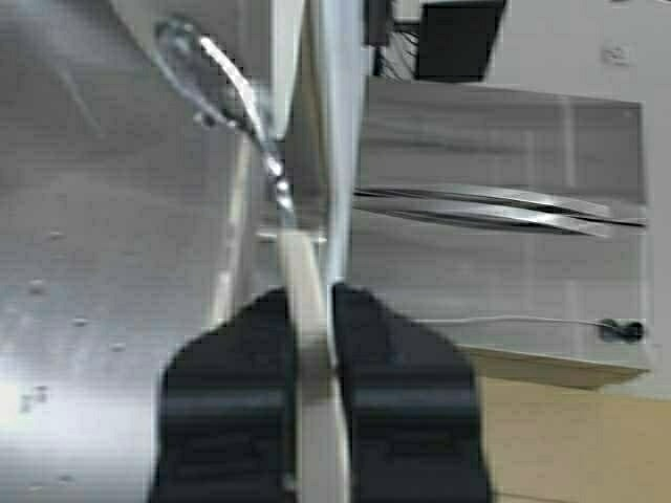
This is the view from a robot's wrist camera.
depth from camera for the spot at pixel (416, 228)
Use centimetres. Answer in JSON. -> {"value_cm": 187.5}
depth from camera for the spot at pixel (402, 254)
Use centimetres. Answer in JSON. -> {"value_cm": 186.0}
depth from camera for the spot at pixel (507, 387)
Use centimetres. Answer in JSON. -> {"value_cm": 201.0}
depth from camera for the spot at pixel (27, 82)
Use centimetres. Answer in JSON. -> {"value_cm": 31.7}
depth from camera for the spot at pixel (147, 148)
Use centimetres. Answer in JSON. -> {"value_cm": 32.7}
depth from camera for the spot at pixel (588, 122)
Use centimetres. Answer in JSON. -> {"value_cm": 194.9}
